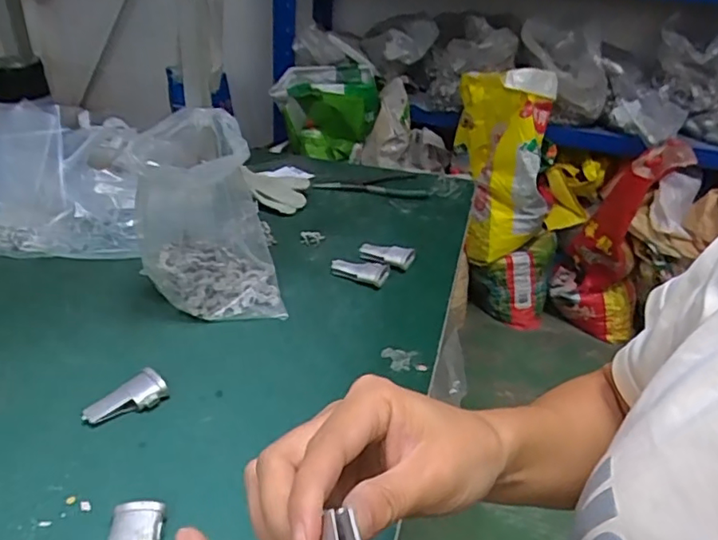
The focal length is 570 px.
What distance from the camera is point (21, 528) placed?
390mm

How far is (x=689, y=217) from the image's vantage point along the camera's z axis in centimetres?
163.7

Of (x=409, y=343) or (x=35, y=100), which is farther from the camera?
(x=35, y=100)

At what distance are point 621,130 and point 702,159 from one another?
24.3 centimetres

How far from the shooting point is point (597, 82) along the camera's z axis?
1.679m

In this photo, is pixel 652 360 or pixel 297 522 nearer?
pixel 297 522

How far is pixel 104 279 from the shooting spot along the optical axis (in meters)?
0.639

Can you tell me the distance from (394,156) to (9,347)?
1.301 m

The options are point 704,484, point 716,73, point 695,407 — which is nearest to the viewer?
point 704,484

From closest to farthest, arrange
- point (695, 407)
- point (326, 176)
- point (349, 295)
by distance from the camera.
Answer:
point (695, 407) → point (349, 295) → point (326, 176)

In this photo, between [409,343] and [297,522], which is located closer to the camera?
[297,522]

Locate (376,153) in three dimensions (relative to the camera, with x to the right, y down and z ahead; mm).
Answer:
(53, -342, 1683)

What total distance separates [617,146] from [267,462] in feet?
6.184

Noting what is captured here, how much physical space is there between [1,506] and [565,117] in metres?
1.671

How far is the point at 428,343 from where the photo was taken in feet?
1.862

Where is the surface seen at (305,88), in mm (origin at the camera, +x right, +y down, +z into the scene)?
(-166, -566, 1780)

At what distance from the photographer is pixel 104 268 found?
2.160 feet

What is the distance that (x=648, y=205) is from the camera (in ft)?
5.526

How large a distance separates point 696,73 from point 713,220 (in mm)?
444

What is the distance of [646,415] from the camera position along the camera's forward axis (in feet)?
0.848

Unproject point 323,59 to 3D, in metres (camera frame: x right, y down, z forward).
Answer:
(-0.121, -0.714, 1.936)

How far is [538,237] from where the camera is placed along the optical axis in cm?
179.2

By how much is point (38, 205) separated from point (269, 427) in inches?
18.30
